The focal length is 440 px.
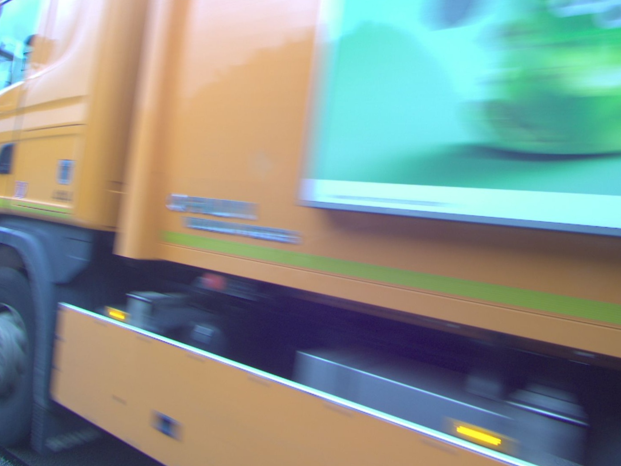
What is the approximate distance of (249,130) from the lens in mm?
1734

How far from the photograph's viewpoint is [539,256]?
106 cm

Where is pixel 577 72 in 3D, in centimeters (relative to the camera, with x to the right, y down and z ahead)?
(62, -36, 100)

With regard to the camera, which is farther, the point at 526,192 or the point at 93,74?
the point at 93,74

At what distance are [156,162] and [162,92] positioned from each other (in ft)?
1.09

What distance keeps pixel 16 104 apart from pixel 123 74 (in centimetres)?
114

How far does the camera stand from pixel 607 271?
39.4 inches

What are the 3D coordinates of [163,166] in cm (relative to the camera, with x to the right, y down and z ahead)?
(-74, -32, 226)

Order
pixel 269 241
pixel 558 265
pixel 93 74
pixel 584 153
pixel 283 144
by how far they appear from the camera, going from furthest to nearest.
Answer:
1. pixel 93 74
2. pixel 269 241
3. pixel 283 144
4. pixel 584 153
5. pixel 558 265

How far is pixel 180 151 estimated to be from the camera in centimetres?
231

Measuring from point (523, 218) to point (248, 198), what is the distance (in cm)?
104

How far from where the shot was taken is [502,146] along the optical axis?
1260 mm

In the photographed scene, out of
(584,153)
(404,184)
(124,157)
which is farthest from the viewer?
(124,157)

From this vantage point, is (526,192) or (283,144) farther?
(283,144)

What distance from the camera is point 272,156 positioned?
6.05 ft

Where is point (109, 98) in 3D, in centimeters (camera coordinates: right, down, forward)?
(-103, -67, 232)

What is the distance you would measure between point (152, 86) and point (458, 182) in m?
1.60

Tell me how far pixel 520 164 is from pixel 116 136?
6.35ft

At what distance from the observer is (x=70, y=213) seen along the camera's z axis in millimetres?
2328

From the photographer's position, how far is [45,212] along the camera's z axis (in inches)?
98.5

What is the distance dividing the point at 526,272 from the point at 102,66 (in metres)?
2.25

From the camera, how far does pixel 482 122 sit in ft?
3.69
